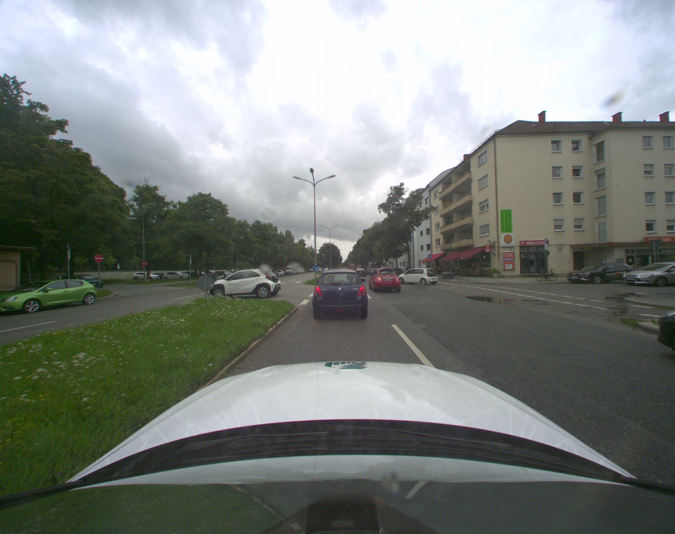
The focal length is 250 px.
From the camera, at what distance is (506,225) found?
1031 inches

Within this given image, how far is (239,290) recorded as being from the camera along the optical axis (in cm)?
1305

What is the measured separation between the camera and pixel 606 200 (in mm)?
25273

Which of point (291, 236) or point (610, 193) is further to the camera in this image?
point (291, 236)

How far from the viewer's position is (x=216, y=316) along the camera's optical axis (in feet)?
21.3

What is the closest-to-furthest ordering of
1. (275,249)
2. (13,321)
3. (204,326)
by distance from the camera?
(204,326), (13,321), (275,249)

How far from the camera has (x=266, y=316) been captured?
6403 mm

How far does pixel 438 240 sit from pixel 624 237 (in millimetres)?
21523

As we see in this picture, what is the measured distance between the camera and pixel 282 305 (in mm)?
8395

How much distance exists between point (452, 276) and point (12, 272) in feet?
136

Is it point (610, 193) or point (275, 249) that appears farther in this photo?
point (275, 249)

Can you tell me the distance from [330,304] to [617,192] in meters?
33.0

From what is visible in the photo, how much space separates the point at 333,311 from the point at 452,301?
6.52 metres

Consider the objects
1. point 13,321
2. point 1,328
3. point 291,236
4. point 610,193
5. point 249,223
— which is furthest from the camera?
point 291,236

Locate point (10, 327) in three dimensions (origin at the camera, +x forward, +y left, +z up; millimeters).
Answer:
(7811, 10259, -1891)

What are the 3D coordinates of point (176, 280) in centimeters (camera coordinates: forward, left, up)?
(3595, 2352, -213)

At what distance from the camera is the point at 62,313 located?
1054 cm

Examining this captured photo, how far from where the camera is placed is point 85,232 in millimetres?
15279

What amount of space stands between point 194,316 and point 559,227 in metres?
34.9

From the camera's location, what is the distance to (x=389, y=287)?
48.2 feet

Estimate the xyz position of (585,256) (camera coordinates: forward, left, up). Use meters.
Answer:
(27.18, -26.18, 0.89)

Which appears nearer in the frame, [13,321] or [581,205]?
[13,321]

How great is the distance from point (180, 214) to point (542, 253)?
40079mm
